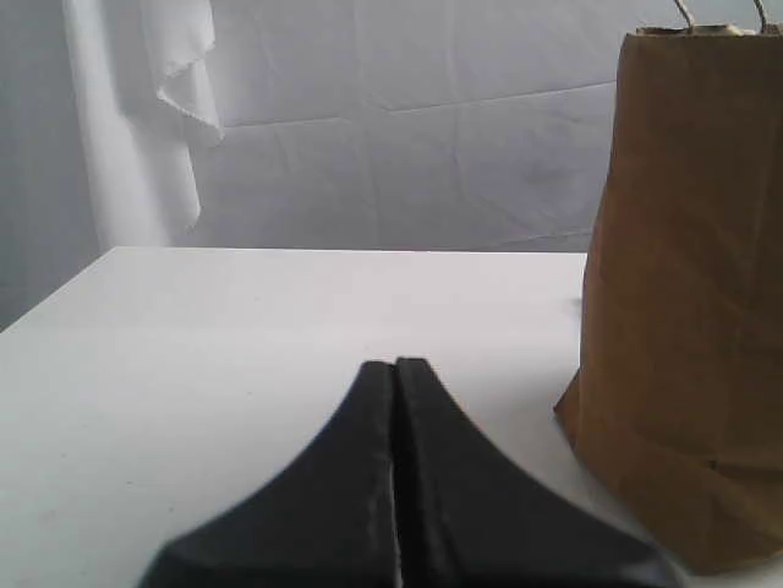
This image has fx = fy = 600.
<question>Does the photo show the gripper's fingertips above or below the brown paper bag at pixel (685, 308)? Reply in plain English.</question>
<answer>In the photo, the gripper's fingertips are below the brown paper bag at pixel (685, 308).</answer>
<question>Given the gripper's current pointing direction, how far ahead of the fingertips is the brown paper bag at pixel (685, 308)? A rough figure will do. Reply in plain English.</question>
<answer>About 15 centimetres along the axis.</answer>
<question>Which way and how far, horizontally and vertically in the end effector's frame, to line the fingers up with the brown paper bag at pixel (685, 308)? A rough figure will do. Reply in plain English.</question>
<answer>The alignment correction needed for the brown paper bag at pixel (685, 308) in the gripper's frame is 13 centimetres to the right and 4 centimetres down.</answer>
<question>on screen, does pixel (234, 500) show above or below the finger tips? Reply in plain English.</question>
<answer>Pixel (234, 500) appears below the finger tips in the camera image.</answer>
